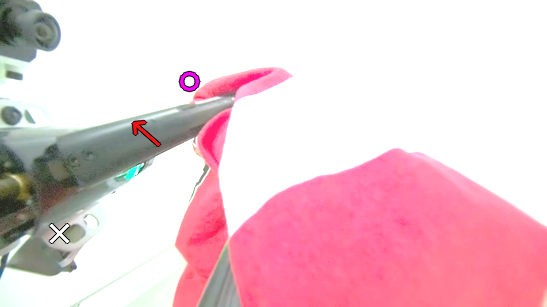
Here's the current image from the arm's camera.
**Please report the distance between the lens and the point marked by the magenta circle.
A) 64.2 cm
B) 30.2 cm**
A

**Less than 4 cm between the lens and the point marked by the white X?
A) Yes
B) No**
B

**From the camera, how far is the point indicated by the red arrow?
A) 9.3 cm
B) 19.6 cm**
A

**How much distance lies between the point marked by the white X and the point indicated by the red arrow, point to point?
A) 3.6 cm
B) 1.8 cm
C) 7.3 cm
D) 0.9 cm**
C

